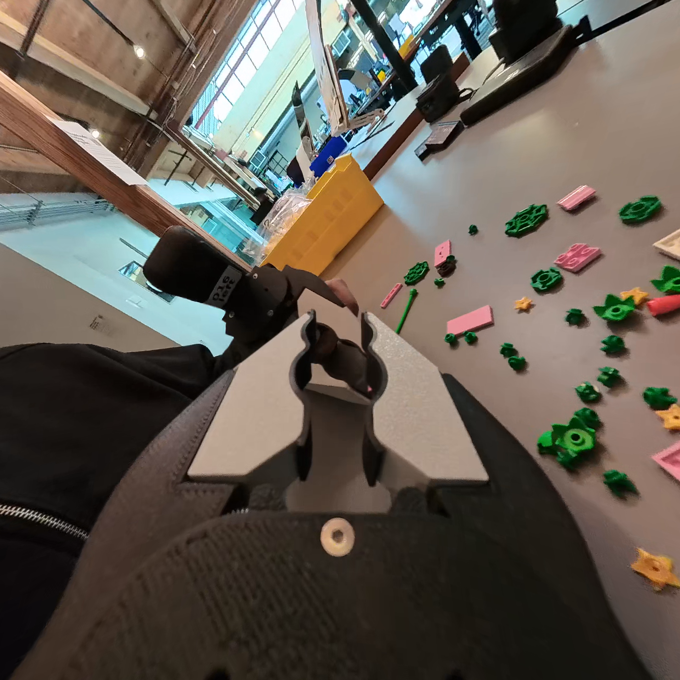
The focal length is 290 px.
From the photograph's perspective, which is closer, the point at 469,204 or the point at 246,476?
the point at 246,476

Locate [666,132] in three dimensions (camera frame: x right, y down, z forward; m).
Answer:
(0.200, -0.127, 0.175)

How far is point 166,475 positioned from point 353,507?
157mm

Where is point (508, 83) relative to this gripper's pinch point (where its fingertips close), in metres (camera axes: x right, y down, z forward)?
(0.213, -0.310, 0.208)

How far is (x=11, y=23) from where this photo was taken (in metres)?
2.389

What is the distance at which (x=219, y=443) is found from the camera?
0.070 metres

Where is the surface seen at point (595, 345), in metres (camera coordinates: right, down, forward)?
(0.123, 0.003, 0.138)

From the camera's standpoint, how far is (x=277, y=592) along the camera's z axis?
0.043 metres

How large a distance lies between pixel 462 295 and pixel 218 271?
0.193 m

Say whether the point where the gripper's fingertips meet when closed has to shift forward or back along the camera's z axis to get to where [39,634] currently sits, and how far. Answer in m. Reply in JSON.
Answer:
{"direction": "forward", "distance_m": 0.019}

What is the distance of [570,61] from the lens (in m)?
0.316

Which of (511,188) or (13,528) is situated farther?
(511,188)

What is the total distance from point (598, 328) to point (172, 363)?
0.449 m

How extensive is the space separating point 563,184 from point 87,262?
486.2cm

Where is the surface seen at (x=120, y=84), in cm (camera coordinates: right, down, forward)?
(-315.1, -366.9, 409.0)

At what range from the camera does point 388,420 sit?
77mm

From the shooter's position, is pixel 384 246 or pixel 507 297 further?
pixel 384 246

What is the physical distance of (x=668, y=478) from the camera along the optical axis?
0.320 feet

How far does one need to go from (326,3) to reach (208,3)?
74.28 inches

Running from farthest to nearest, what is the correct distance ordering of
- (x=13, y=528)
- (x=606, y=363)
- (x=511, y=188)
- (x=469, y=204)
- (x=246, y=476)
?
(x=469, y=204)
(x=511, y=188)
(x=13, y=528)
(x=606, y=363)
(x=246, y=476)

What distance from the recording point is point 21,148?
3.347m

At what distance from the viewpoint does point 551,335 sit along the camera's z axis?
15.6cm

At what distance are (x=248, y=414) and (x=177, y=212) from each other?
215.4 cm

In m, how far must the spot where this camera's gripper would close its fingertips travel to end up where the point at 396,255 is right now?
0.243

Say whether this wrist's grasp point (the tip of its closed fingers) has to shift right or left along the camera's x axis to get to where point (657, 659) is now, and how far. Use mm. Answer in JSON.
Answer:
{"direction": "right", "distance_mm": 90}

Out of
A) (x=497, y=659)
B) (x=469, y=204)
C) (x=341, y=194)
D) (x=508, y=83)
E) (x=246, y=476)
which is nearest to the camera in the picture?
(x=497, y=659)

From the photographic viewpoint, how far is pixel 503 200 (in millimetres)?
262
